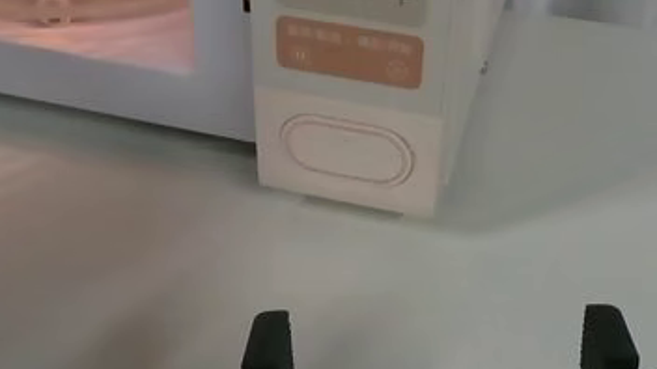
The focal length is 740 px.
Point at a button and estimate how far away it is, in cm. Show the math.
Position in the image: (338, 148)
Edges: (280, 136), (413, 163)
Span in pixels = √((413 − 280)² + (163 − 136)²) = 136 px
True span ≈ 5.8 cm
Distance = focal length × true span ÷ span in pixels = 740 × 5.8 ÷ 136 = 31.6 cm
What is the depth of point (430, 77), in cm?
28.0
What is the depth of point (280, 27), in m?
0.28
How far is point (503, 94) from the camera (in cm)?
43.7
